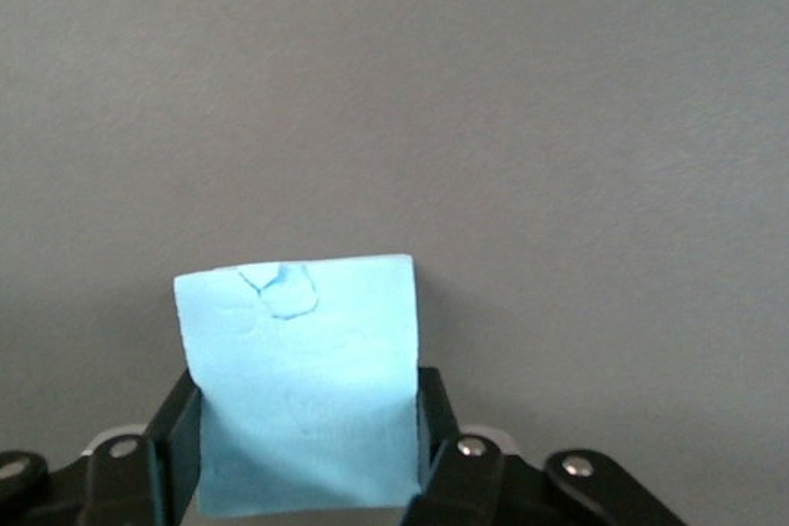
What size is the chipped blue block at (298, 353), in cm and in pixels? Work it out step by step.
Actual size ≈ 6.6 cm
Edges: (293, 261), (308, 509)
Size in pixels = sqrt((308 - 293)^2 + (509 - 261)^2) = 248 px
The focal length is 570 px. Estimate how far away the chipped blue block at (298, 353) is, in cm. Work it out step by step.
Distance = focal length * actual size / size in pixels = 570 * 6.6 / 248 = 15.2 cm
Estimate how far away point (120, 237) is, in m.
0.20
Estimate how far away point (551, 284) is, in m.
0.20
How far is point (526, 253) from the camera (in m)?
0.20
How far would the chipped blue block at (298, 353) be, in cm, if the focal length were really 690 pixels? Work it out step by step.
Distance = focal length * actual size / size in pixels = 690 * 6.6 / 248 = 18.4 cm
